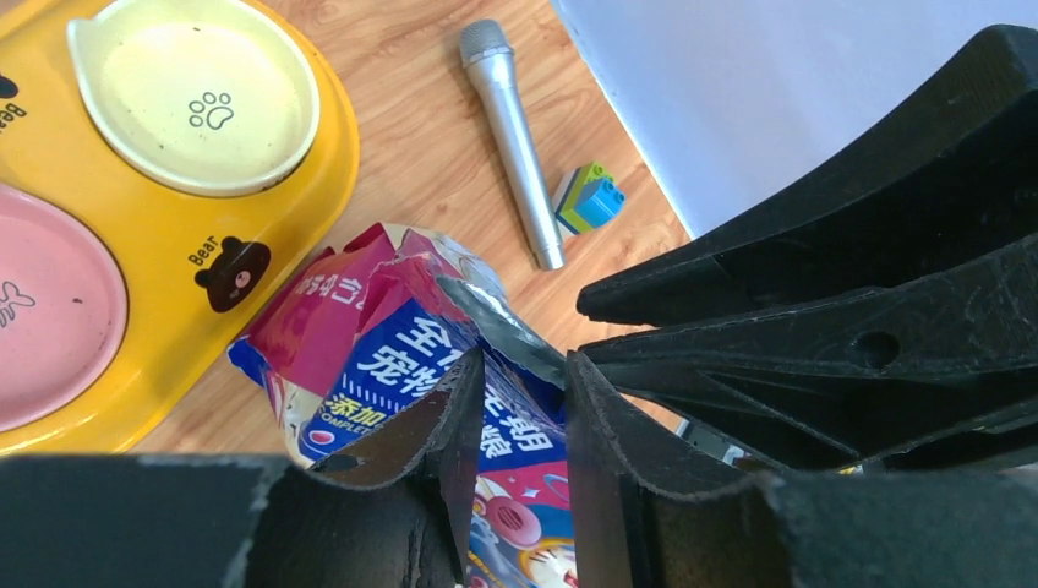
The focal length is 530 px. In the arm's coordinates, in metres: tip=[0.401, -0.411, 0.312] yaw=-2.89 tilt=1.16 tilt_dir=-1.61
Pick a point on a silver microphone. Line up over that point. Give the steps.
Silver microphone: pixel (487, 61)
Spot straight below the gripper: (523, 361)
Offset right in the picture ≈ 0.122 m, after correcting for the viewing angle (in raw pixels, the point is left of the landing spot)
Offset up in the picture ≈ 0.282 m
Picture right, in the arm's axes = (cos(yaw), sin(yaw)) = (cos(-2.89), sin(-2.89)) = (-0.969, -0.249)
Picture up, in the arm's axes = (-sin(yaw), cos(yaw)) = (0.249, -0.969)
Move = offset right × picture right + offset up × picture up = 0.122 × (-0.969, -0.249) + 0.282 × (0.249, -0.969) = (-0.048, -0.304) m
New position = tip + move = (0.401, -0.411) + (-0.048, -0.304) = (0.353, -0.715) m
Length of the move = √((-0.048)² + (-0.304)²) = 0.308 m
Lined up to begin with (within 0.02 m)? 0.308 ≥ 0.02, so no
